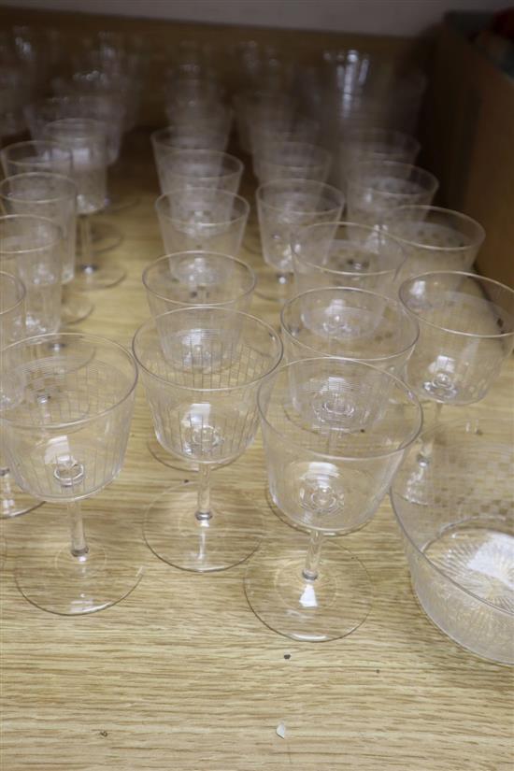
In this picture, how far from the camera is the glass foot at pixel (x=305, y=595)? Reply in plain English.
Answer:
Estimated at 59.8 centimetres.
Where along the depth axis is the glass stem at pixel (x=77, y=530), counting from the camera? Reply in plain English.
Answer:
59.9 centimetres.
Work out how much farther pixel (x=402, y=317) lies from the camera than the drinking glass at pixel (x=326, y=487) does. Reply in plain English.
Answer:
That's about 8.7 centimetres.
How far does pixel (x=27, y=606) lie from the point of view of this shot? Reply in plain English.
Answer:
Roughly 57.5 centimetres.
